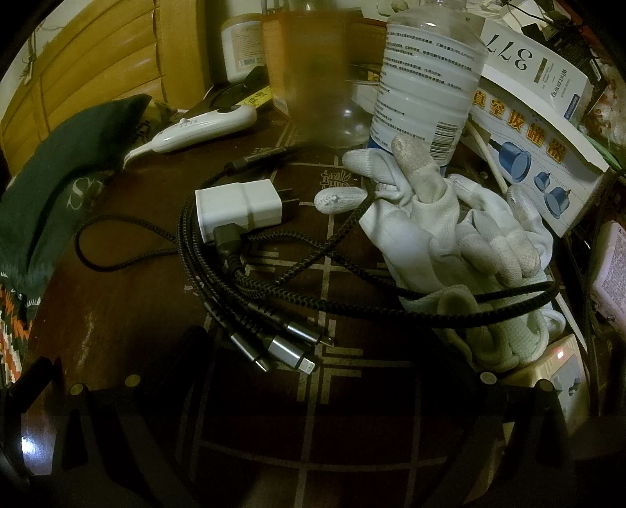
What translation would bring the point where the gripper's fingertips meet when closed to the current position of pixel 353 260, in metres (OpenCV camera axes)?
(0.025, -0.034, 0.011)

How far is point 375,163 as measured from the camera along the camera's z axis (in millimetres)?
130

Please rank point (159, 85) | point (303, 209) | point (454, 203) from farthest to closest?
point (159, 85)
point (303, 209)
point (454, 203)

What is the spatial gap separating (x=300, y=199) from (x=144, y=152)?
0.827 ft

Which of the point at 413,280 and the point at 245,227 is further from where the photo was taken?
the point at 245,227

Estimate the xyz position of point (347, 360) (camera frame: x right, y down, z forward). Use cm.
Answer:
(1.9, 5.1, 11.0)

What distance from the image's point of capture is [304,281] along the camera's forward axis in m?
0.133

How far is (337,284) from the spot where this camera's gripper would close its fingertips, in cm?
2.5

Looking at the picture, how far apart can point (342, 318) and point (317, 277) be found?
0.027m

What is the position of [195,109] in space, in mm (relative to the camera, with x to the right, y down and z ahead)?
(-218, -281, 357)

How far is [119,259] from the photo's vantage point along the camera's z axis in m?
0.155

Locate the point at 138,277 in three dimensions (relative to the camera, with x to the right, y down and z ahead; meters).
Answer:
(-0.126, 0.016, 0.143)

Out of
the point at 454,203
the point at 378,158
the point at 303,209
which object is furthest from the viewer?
the point at 303,209

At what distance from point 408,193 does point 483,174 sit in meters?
0.167

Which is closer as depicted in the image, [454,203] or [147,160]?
[454,203]

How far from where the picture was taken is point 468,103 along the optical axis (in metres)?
0.087

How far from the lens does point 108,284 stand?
14.1 cm

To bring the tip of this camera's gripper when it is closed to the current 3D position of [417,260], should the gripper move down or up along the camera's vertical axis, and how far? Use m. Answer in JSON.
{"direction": "up", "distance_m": 0.035}

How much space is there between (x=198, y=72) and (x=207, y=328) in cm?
53.8

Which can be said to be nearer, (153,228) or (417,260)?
(417,260)

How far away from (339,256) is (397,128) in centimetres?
8.0

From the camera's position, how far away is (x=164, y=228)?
170 millimetres

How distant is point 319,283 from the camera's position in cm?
13.2

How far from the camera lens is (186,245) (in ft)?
0.468

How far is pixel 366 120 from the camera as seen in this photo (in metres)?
0.202

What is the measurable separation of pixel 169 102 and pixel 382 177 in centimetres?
58.7

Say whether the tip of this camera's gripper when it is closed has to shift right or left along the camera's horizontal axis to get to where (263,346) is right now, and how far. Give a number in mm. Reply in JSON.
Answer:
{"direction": "left", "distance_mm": 24}
